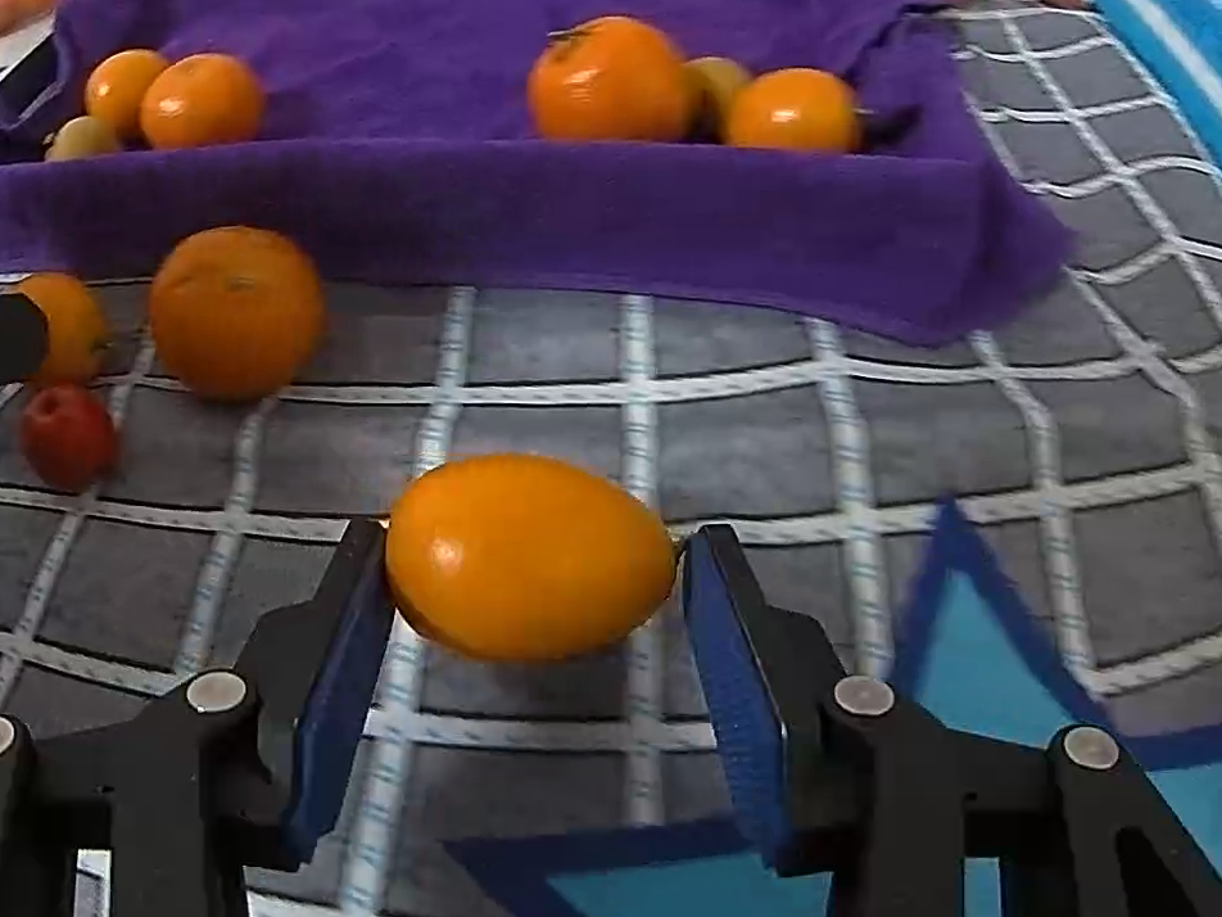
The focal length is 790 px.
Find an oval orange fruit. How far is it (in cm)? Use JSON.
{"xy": [529, 556], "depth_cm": 10.3}
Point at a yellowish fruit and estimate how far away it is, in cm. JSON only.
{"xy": [725, 87], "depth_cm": 21.0}
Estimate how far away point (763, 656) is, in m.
0.08
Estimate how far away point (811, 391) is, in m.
0.16
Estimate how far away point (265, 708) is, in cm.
7.4
